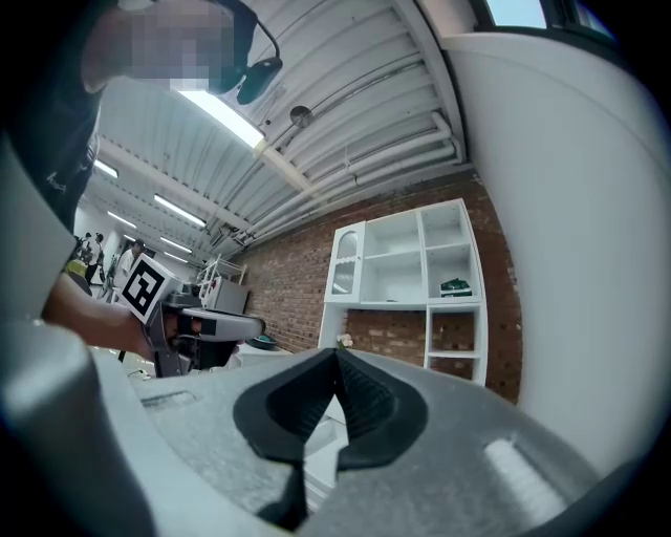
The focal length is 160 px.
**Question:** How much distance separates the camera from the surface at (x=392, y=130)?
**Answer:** approx. 135cm

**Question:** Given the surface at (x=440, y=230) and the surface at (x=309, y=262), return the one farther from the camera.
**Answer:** the surface at (x=309, y=262)

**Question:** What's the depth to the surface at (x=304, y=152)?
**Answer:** approx. 180cm

